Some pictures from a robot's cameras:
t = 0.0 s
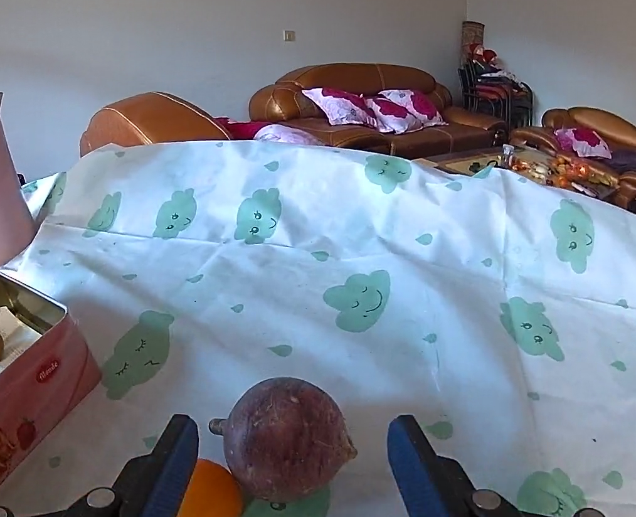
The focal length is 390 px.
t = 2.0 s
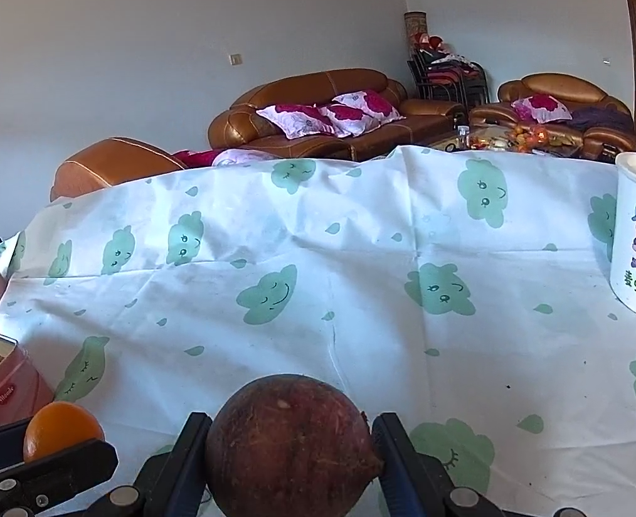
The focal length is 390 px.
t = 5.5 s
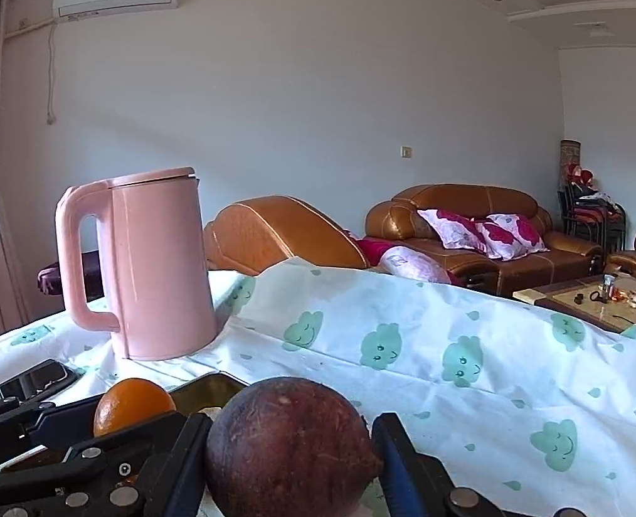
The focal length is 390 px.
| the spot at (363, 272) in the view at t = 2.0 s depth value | 0.274 metres |
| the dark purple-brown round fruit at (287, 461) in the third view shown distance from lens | 0.083 metres |
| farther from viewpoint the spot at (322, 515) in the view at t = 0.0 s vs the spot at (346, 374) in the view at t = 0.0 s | the spot at (346, 374) in the view at t = 0.0 s |
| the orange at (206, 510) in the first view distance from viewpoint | 0.108 metres |
